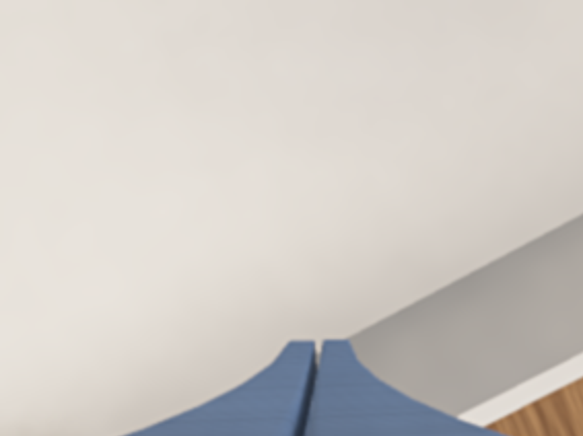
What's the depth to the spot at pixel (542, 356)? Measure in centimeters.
Close to 14.7 cm.
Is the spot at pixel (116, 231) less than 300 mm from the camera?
yes
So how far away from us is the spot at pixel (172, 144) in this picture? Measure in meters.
Close to 0.167 m.
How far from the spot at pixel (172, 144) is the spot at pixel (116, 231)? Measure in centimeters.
About 1.6 cm apart.
